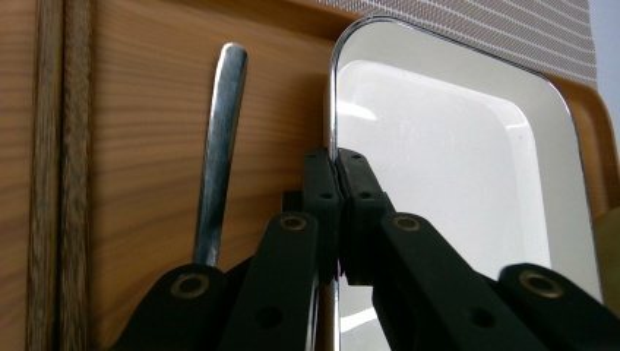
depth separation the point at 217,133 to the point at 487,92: 2.6 in
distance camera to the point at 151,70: 3.9 in
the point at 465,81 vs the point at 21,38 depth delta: 3.1 in
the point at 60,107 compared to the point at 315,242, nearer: the point at 315,242
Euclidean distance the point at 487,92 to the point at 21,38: 7.7 in
